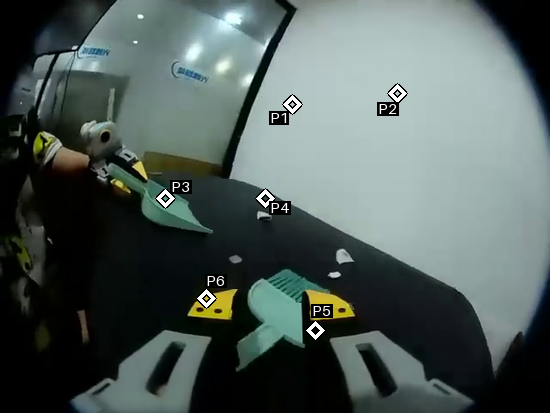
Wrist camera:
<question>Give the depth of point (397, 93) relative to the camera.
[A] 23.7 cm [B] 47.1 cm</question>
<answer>[B] 47.1 cm</answer>
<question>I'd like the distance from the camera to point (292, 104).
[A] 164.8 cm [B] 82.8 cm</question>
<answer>[B] 82.8 cm</answer>
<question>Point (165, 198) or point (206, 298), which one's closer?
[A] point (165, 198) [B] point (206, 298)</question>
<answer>[B] point (206, 298)</answer>
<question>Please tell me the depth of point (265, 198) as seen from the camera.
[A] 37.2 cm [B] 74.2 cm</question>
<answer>[B] 74.2 cm</answer>
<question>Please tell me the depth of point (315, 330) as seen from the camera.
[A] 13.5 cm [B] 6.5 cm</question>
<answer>[B] 6.5 cm</answer>
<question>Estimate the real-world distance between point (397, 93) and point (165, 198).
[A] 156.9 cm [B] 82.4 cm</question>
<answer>[B] 82.4 cm</answer>
